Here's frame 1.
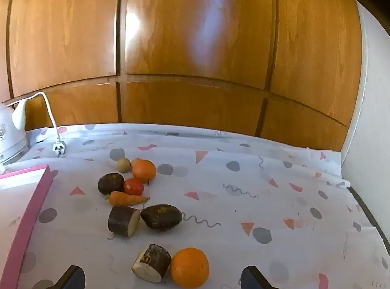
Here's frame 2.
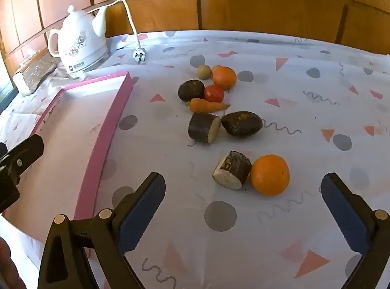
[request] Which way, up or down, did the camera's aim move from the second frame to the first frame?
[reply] up
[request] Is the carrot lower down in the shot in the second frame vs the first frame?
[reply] no
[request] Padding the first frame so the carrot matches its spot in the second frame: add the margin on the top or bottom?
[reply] bottom
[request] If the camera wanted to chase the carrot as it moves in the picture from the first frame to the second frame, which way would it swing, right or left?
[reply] right
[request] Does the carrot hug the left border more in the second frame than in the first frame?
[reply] no
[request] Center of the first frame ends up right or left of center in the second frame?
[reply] right
